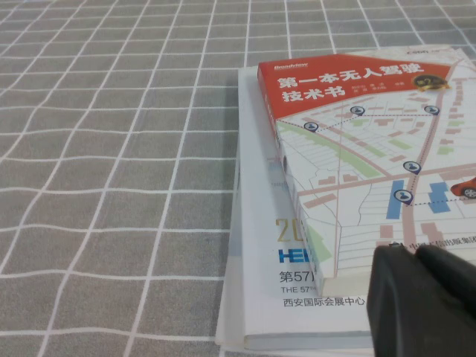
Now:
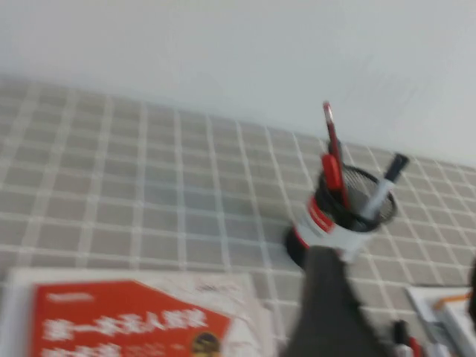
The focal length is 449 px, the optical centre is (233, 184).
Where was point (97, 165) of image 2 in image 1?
[290, 18]
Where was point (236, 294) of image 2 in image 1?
[452, 54]
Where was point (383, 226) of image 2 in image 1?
out of view
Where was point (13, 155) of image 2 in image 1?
[221, 23]
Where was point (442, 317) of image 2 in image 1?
out of view
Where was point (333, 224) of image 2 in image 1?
out of view
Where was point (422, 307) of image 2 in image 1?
out of view
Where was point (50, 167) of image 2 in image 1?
[252, 25]
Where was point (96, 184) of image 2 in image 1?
[292, 28]
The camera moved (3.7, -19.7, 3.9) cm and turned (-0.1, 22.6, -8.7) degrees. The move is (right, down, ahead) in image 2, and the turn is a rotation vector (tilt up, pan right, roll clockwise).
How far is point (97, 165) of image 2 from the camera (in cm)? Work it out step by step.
In image 1: (290, 18)
Lens distortion: small
Corrected for the turn = (290, 18) rotated by (0.1, -22.6, 8.7) degrees = (136, 11)
Disparity in y = 11 − 165 = -154 px
Pixels from centre = 11 − 184 = -173 px
Depth = (focal length × move down − pixels from centre × move ahead) / disparity = (449 × (-19.7) − (-173) × 3.9) / (-154) = (-8845.3 − (-674.7)) / (-154) = -8170.6 / (-154) = 53.1 cm
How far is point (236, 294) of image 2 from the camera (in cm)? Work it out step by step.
In image 1: (452, 54)
Lens distortion: small
Corrected for the turn = (452, 54) rotated by (0.1, -22.6, 8.7) degrees = (275, 85)
Disparity in y = 85 − 294 = -209 px
Pixels from centre = 85 − 184 = -99 px
Depth = (focal length × move down − pixels from centre × move ahead) / disparity = (449 × (-19.7) − (-99) × 3.9) / (-209) = (-8845.3 − (-386.1)) / (-209) = -8459.2 / (-209) = 40.5 cm
